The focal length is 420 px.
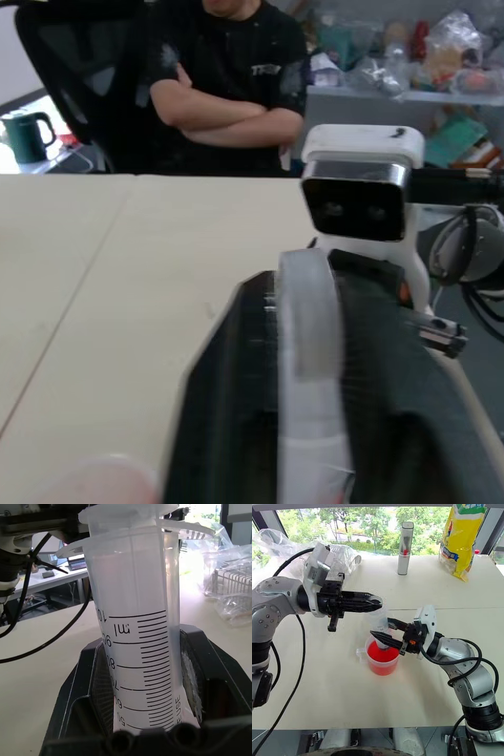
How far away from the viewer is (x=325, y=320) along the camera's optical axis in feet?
0.24

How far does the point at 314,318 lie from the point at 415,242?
5.83 inches

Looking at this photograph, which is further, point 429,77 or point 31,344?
point 429,77

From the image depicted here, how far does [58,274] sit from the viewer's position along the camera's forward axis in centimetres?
45.9

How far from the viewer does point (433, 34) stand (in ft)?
4.43

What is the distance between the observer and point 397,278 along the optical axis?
7.48 inches

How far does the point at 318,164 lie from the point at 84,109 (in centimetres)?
105.8

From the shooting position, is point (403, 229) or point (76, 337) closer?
point (403, 229)

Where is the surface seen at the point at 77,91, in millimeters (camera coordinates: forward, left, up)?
(1039, 436, 401)

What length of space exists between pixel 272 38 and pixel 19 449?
0.94m

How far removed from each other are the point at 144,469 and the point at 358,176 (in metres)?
0.19

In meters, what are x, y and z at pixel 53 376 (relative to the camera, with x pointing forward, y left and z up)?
(0.342, 0.164, -0.103)

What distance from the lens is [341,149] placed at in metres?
0.16

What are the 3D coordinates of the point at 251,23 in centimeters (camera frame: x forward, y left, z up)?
(94.0, 0.1, 52.2)

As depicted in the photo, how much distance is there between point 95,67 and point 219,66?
336 mm

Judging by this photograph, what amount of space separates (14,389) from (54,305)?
102 mm

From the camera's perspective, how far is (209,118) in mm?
948

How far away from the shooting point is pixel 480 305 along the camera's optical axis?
323 mm

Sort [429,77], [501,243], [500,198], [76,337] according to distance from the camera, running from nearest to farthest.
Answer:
1. [500,198]
2. [501,243]
3. [76,337]
4. [429,77]

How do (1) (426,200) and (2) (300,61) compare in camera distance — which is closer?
(1) (426,200)

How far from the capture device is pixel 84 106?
106.2 centimetres

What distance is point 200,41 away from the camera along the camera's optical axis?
0.95 meters

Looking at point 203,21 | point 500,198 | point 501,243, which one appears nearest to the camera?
point 500,198
